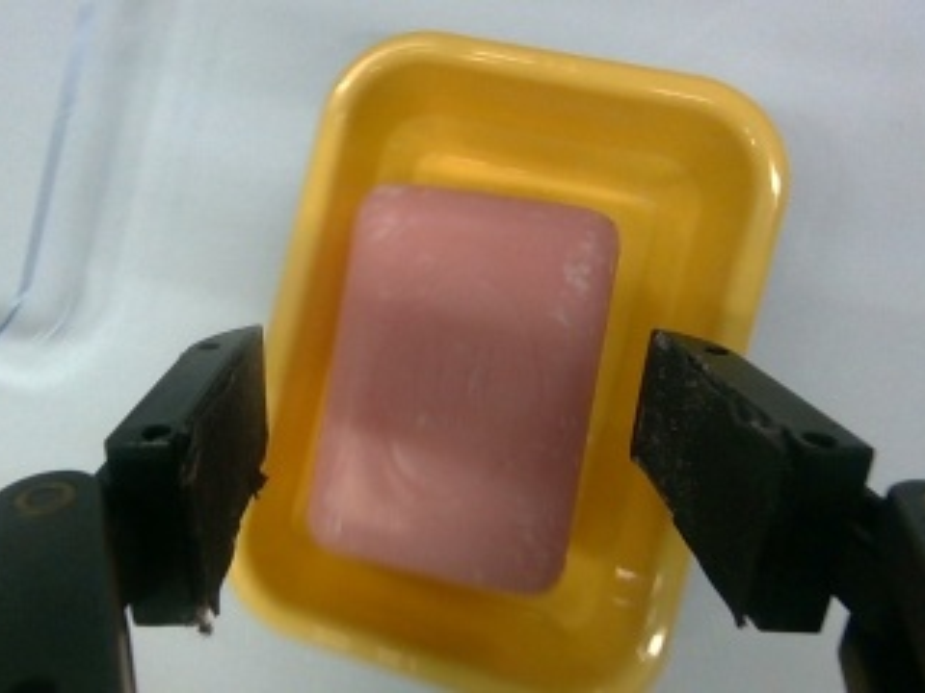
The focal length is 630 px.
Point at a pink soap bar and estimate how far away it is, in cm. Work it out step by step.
Position in the image: (481, 269)
Opposite edges: (429, 572), (493, 196)
Span in the image = sqrt((493 - 429)^2 + (572 - 196)^2) = 381 px
True span: about 7.4 cm
Depth = focal length * true span / span in the image = 630 * 7.4 / 381 = 12.2 cm
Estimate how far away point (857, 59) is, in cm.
14.8
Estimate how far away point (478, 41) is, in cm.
12.6
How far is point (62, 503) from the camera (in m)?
0.065
